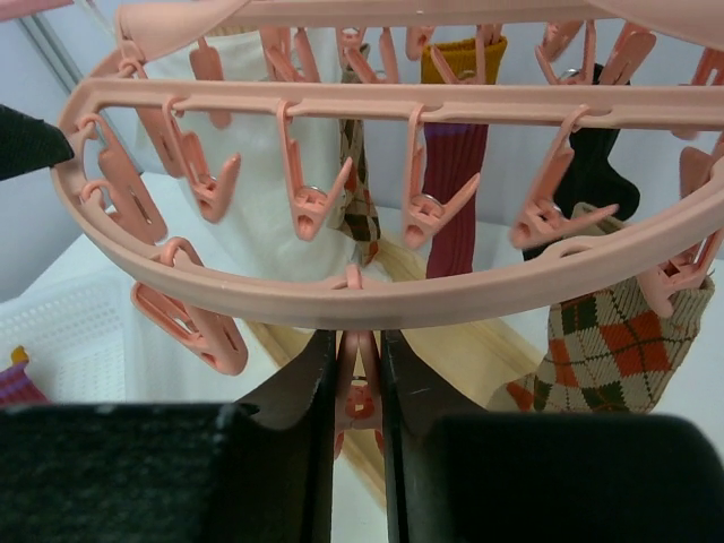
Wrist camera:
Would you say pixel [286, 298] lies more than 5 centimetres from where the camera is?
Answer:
yes
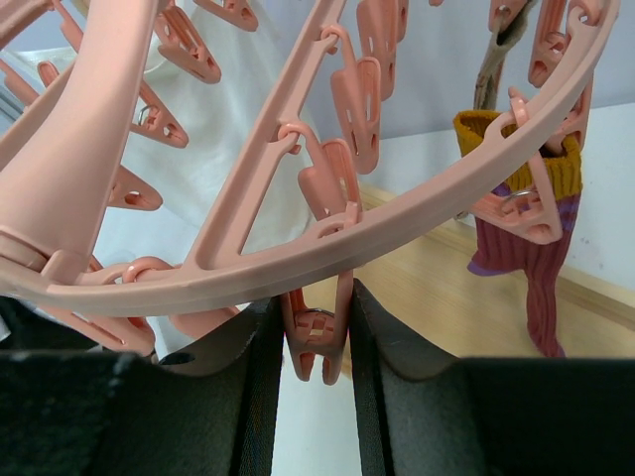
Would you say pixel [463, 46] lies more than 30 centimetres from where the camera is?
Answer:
yes
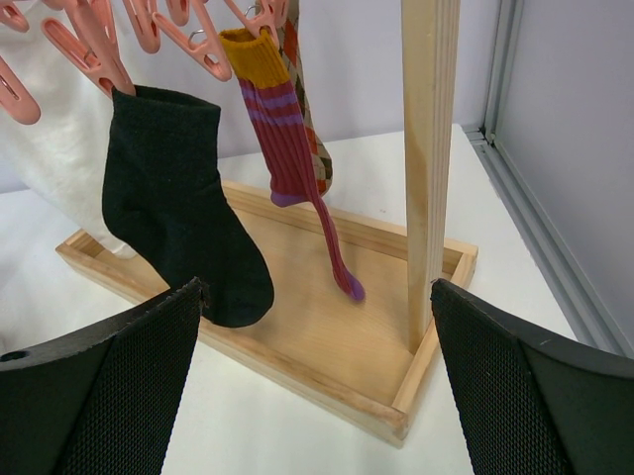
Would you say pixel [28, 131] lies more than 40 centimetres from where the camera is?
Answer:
yes
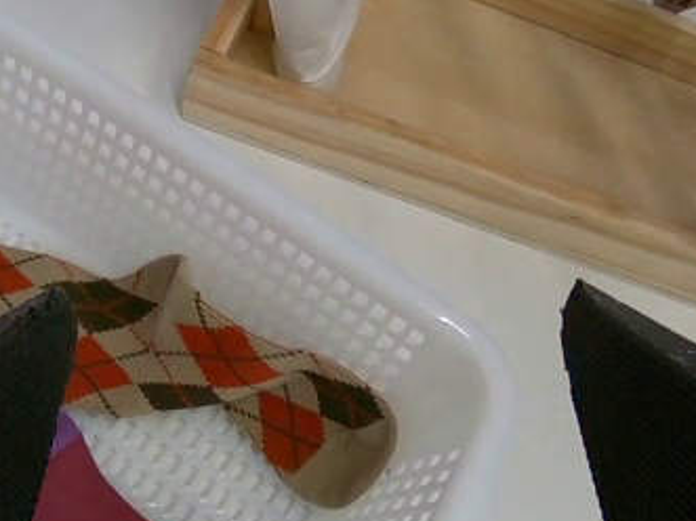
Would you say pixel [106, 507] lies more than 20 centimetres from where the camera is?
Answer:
yes
